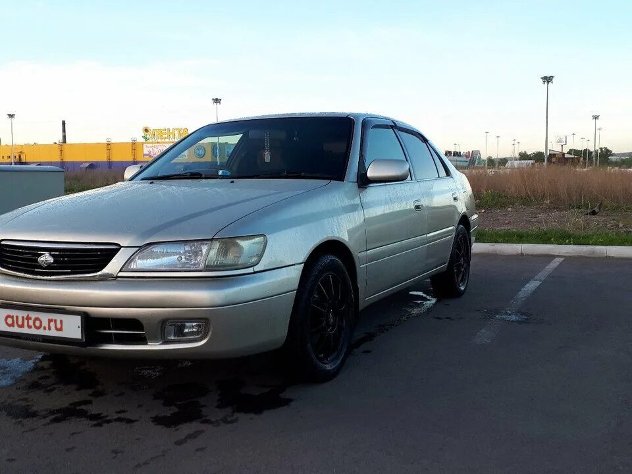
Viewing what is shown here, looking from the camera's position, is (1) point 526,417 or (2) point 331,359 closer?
(1) point 526,417

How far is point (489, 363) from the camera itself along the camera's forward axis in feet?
12.9

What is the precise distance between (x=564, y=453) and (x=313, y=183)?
6.56 feet

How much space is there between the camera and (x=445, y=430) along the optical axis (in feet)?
9.51

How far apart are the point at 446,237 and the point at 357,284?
1.76 meters

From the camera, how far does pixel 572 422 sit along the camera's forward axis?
2975 millimetres

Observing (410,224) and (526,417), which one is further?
(410,224)

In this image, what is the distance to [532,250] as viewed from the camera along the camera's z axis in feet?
29.0

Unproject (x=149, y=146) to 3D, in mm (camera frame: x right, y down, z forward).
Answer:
(-18414, -10028, 70062)

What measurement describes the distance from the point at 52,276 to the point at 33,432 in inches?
28.2

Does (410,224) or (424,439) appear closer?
(424,439)

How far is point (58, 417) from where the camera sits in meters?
3.09

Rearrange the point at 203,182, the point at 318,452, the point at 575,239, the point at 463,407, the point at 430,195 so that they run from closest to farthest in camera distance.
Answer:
1. the point at 318,452
2. the point at 463,407
3. the point at 203,182
4. the point at 430,195
5. the point at 575,239

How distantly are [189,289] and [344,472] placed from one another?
104 cm

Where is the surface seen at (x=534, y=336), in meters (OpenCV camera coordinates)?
(1.58, 0.72, 4.57)

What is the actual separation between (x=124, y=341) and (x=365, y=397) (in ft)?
4.16

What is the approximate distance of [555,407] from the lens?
317cm

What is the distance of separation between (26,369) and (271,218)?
6.28 feet

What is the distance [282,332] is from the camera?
10.4 ft

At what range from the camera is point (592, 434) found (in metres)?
2.84

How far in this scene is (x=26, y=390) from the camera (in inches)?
137

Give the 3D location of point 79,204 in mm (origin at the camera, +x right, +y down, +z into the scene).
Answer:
(-1301, -180, 3486)

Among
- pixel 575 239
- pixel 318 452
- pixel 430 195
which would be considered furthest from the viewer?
pixel 575 239
